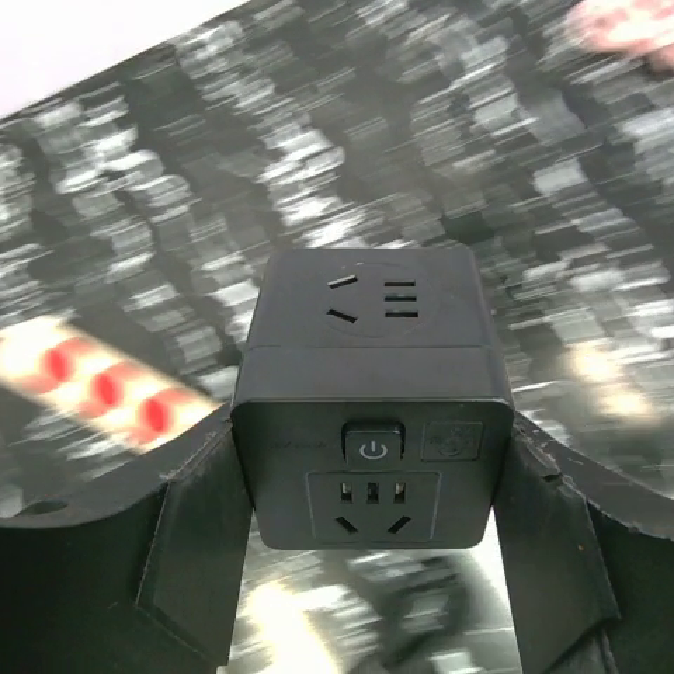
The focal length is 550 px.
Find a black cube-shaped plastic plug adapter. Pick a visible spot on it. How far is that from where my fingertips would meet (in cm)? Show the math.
Where the fingertips would meet: pixel (377, 413), depth ~ 14.9 cm
Black cube-shaped plastic plug adapter: pixel (374, 403), depth ~ 11.1 cm
Ahead = object depth - fingertip depth = 11.1 - 14.9 = -3.8 cm
Right of the fingertips ~ 0.0 cm
Down from the fingertips ~ -0.7 cm
Total distance = sqrt(ahead**2 + right**2 + down**2) = sqrt((-3.8)**2 + 0.0**2 + (-0.7)**2) = 3.9 cm
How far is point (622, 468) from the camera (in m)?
0.470
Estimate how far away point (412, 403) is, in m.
0.111
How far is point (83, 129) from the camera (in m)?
0.518
